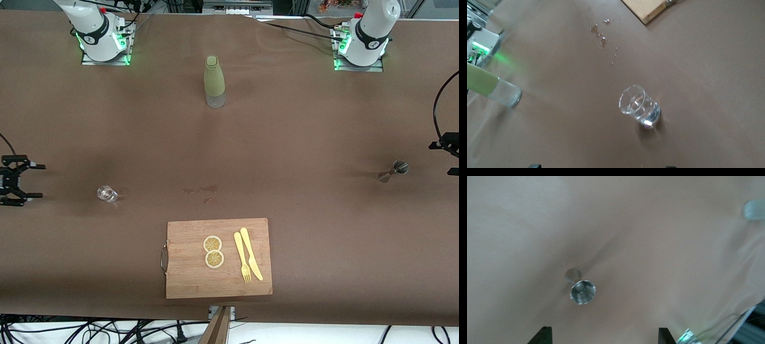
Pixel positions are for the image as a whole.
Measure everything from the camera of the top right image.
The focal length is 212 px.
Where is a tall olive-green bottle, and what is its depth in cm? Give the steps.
Pixel: (476, 79)
Opposite edges: (475, 91), (484, 69)
Apparent size = √((484 − 475)² + (91 − 69)²) = 24 px
True size ≈ 6.9 cm
Distance from the camera = focal length × true size / apparent size = 212 × 6.9 / 24 = 61.0 cm
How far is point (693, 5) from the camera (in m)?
0.427
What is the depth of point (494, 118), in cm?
71.8
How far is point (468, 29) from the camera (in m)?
1.013
